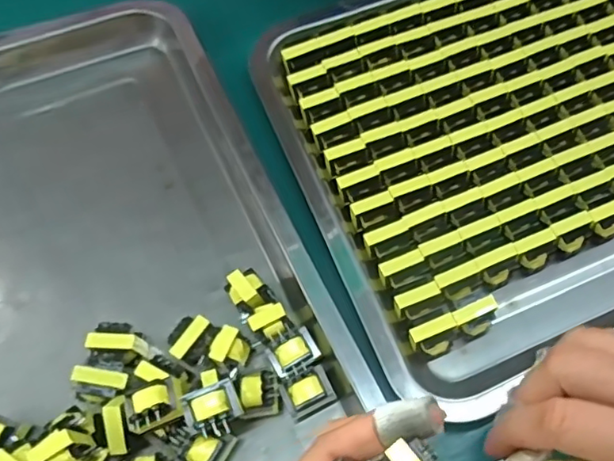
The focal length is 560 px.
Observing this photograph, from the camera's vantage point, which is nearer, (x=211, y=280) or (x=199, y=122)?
(x=211, y=280)

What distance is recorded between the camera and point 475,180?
326 mm

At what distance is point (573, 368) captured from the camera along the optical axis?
0.196 m

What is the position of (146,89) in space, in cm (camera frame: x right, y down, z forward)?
(-9.9, -9.0, 41.6)

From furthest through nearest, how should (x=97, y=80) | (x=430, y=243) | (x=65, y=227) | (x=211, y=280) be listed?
(x=97, y=80) > (x=65, y=227) > (x=211, y=280) > (x=430, y=243)

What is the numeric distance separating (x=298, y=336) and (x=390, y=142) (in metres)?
0.132

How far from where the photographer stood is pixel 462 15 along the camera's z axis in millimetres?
381

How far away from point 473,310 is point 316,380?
0.294 ft

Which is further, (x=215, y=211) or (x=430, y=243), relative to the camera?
(x=215, y=211)

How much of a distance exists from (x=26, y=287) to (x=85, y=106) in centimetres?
12.8

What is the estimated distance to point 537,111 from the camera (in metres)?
0.338

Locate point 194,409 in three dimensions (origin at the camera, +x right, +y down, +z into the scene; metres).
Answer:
(-0.050, 0.085, 0.273)

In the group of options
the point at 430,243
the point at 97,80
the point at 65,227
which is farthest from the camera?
the point at 97,80

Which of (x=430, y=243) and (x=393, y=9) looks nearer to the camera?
(x=430, y=243)

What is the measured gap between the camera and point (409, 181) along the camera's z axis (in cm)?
32.6

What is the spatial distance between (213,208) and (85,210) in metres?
0.079

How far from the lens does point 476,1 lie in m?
0.391

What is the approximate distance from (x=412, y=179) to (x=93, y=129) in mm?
213

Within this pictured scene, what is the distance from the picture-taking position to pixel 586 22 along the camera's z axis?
36.9 centimetres

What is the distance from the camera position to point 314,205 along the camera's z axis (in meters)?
0.335

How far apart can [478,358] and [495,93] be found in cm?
17.0

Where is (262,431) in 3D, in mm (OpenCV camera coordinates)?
(-21, 105, 294)

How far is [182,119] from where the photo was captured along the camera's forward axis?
1.305 ft
